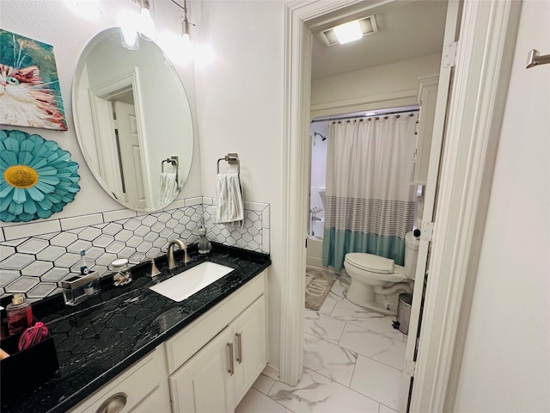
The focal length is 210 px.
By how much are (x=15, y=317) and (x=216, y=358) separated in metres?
0.72

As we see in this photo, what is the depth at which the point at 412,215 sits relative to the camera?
2350mm

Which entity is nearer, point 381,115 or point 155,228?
point 155,228

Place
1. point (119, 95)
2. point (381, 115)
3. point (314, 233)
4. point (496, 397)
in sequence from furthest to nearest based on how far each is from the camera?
point (314, 233) > point (381, 115) > point (119, 95) > point (496, 397)

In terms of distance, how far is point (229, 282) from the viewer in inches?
42.6

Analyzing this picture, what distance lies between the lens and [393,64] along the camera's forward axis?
6.77 ft

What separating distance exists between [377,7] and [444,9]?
2.91ft

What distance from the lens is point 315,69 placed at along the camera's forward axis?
2209 millimetres

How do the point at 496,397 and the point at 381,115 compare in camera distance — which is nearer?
the point at 496,397

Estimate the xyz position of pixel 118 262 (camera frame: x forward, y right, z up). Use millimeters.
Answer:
(1039, -766, -275)

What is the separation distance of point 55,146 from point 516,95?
1690mm

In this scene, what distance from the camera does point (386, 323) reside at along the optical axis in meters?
1.97

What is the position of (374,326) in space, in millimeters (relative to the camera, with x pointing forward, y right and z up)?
(1929, 899, -1086)

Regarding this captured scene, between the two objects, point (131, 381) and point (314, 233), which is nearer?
point (131, 381)

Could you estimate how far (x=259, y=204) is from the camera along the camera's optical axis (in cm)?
131

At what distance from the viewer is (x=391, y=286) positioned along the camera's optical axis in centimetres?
210

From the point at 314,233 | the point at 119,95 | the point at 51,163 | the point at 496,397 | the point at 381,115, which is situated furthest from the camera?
the point at 314,233

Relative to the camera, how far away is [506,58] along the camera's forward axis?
0.74 meters

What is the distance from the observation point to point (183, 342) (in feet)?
2.73

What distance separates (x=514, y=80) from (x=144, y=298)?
5.37ft

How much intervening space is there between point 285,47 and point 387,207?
2.00 metres

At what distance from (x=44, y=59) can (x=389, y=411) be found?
2.40 meters

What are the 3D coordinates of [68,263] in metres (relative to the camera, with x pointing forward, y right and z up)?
(0.93, -0.90, -0.25)
